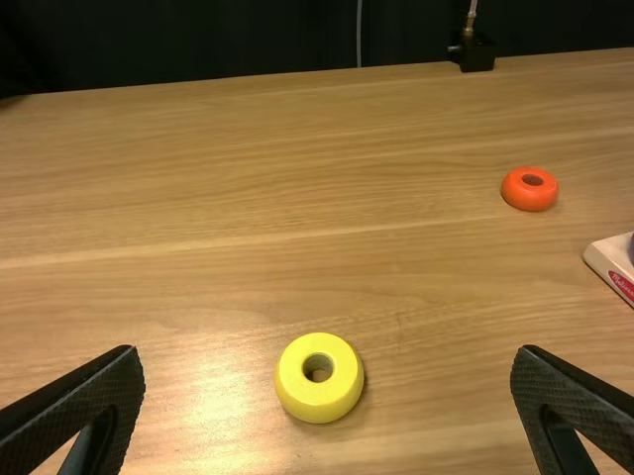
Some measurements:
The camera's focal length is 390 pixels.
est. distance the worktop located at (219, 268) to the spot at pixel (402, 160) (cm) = 20.8
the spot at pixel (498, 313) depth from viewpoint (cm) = 24.9
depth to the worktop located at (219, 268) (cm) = 28.9
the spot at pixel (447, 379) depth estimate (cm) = 21.8
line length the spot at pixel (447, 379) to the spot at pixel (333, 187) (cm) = 19.7
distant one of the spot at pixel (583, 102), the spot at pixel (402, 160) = spot at pixel (583, 102)
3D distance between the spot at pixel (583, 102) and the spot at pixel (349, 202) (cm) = 34.2
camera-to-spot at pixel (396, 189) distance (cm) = 35.0
